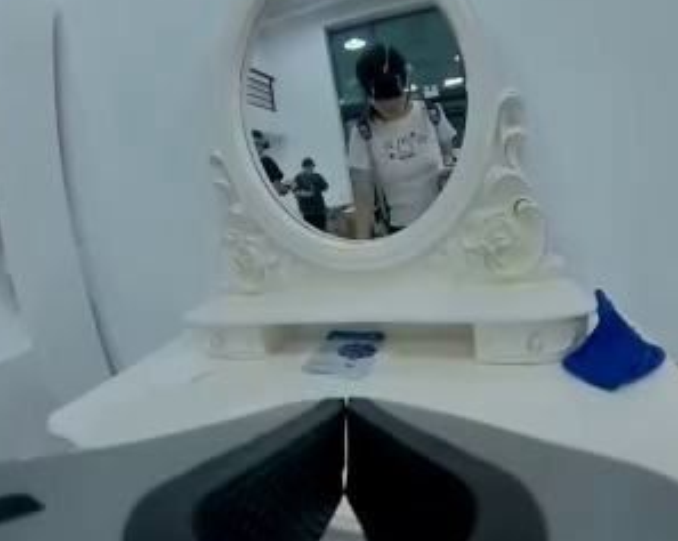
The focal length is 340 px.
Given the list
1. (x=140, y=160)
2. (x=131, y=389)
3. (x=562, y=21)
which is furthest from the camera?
(x=140, y=160)

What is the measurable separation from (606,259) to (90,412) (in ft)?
3.119

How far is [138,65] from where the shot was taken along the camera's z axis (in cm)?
74.8

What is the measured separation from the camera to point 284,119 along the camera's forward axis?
66.0 cm

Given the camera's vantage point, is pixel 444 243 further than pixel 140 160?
No

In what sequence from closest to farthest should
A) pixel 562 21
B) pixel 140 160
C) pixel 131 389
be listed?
pixel 562 21 < pixel 131 389 < pixel 140 160

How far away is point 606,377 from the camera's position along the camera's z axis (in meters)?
0.392

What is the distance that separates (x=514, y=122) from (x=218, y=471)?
23.86 inches

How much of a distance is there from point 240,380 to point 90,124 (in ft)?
2.980

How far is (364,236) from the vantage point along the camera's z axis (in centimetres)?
66.9

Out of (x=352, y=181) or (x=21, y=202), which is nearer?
(x=352, y=181)

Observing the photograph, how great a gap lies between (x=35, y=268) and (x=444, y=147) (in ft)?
3.925

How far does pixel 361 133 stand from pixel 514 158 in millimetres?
282

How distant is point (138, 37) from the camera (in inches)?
28.61

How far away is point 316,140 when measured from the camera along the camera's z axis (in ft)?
2.138

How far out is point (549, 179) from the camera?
20.50 inches

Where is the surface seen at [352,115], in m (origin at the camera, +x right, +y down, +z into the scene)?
(0.026, -0.296, 0.616)

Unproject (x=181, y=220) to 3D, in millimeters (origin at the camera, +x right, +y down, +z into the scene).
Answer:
(-397, -120, 818)

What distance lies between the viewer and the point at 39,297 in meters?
0.893

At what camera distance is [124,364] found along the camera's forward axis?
1.099 meters

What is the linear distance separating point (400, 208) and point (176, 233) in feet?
1.874

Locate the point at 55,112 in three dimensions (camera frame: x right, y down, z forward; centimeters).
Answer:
(-96.4, -50.2, 89.6)
